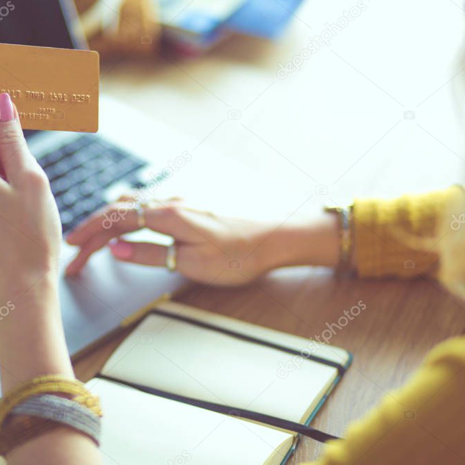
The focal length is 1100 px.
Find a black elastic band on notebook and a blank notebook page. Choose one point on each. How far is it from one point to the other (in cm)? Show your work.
Black elastic band on notebook: pixel (230, 411), depth ≈ 77.8 cm
Blank notebook page: pixel (223, 366), depth ≈ 81.4 cm
Difference in the image plane ≈ 2.8 cm
Depth difference = 81.4 − 77.8 = 3.6 cm
Distance = √(difference in the image plane² + depth difference²) = √(2.8² + 3.6²) = 4.6 cm
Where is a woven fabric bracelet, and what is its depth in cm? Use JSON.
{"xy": [42, 389], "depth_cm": 70.7}
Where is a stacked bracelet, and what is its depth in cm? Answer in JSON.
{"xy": [44, 411], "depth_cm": 70.2}
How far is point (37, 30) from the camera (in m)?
1.007
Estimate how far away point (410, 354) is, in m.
0.839
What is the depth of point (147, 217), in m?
0.926
